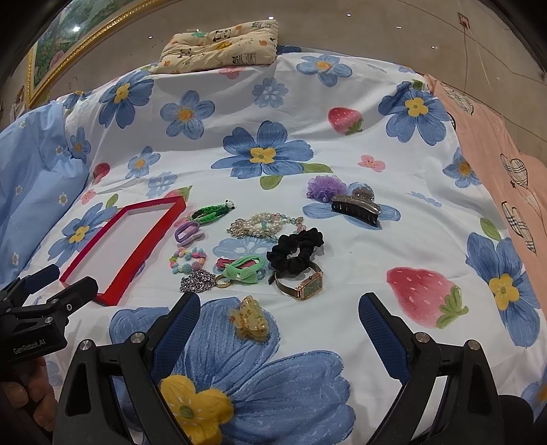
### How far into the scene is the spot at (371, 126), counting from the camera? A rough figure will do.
About 55 cm.

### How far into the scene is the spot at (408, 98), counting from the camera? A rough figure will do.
About 48 cm.

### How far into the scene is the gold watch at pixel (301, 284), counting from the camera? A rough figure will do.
About 23 cm.

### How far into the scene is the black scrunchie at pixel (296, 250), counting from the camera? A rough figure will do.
About 29 cm.

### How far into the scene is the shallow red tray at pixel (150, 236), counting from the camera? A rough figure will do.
About 32 cm.

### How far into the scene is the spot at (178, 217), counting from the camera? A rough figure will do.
About 41 cm.

